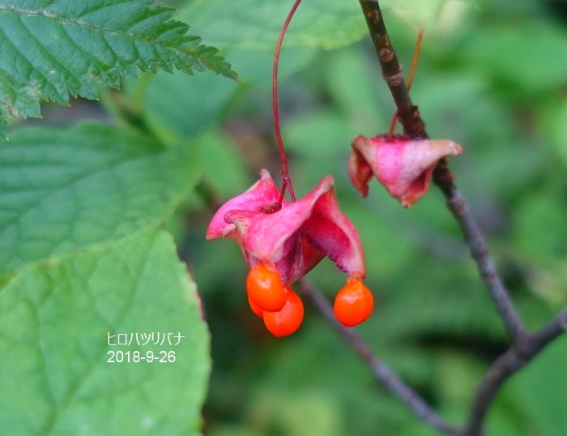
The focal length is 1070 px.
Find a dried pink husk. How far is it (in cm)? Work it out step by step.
Position in the image: (291, 230)
Edges: (215, 214), (360, 245)
Apparent span = √((360 - 215)² + (245 - 214)²) = 148 px
True span ≈ 1.9 cm
Depth = focal length · true span / apparent span = 1070 · 1.9 / 148 = 13.7 cm
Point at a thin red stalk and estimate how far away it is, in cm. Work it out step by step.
Position in the image: (410, 74)
Edges: (390, 135), (422, 27)
Apparent span = √((422 - 390)² + (135 - 27)²) = 113 px
True span ≈ 1.5 cm
Depth = focal length · true span / apparent span = 1070 · 1.5 / 113 = 14.2 cm
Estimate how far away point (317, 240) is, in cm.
13.8
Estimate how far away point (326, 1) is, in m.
0.161
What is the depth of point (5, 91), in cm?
13.2
